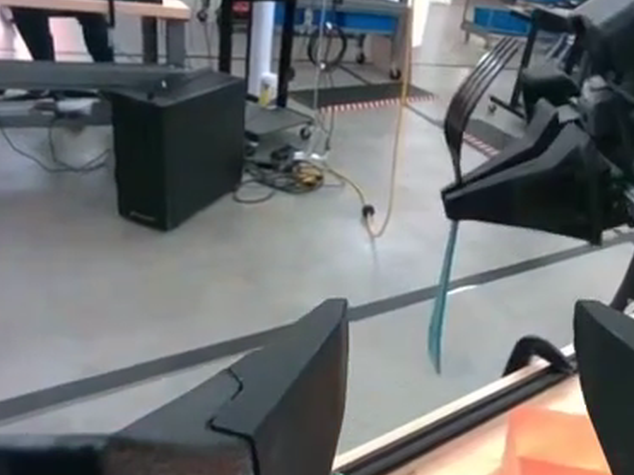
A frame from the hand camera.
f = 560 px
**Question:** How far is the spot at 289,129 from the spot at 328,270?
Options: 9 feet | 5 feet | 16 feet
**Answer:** 5 feet

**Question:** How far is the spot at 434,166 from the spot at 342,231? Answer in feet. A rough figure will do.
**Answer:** 4 feet

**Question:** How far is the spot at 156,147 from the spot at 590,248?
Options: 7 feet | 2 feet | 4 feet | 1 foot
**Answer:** 7 feet

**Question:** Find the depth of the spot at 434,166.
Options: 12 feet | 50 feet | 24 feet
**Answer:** 12 feet

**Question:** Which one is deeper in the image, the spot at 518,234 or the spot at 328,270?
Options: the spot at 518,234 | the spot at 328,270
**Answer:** the spot at 518,234

